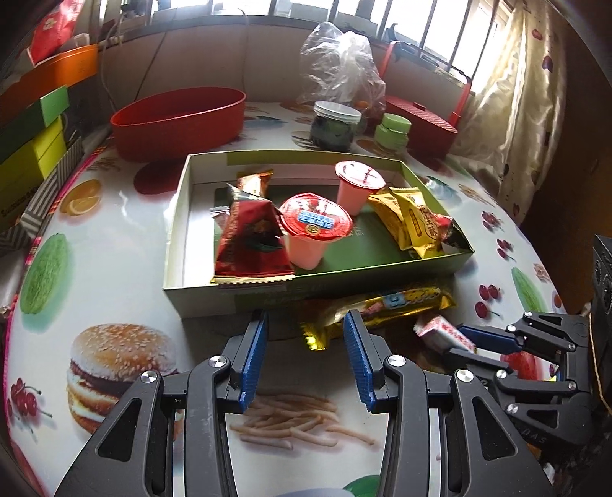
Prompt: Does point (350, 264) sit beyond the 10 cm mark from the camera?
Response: Yes.

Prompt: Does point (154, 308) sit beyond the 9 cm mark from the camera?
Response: Yes.

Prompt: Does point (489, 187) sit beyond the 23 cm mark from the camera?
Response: Yes.

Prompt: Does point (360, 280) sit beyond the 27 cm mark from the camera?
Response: No.

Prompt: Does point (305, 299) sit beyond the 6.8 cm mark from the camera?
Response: Yes.

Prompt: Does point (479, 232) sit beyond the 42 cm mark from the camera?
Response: No.

